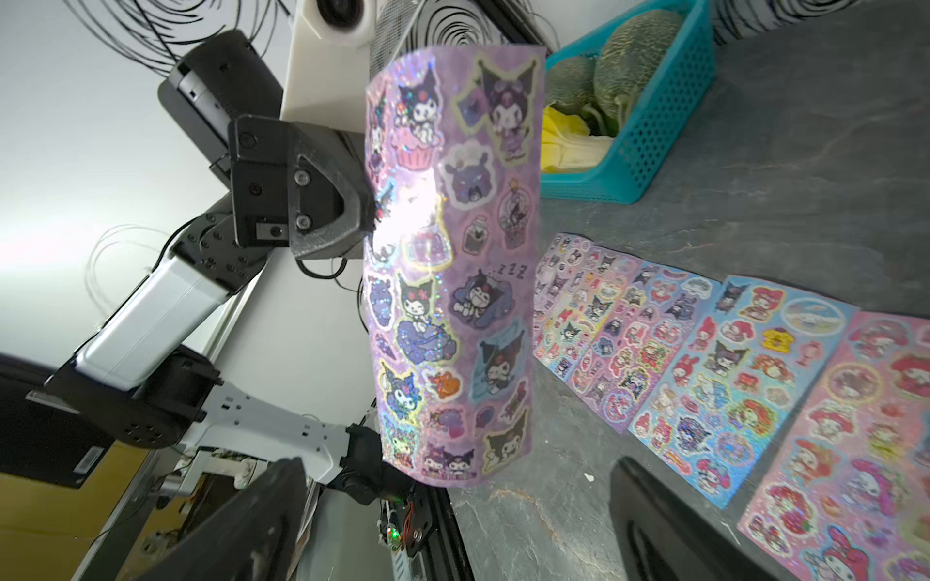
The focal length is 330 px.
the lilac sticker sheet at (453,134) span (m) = 0.16
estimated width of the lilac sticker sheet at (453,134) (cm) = 7
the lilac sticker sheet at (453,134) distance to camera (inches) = 4
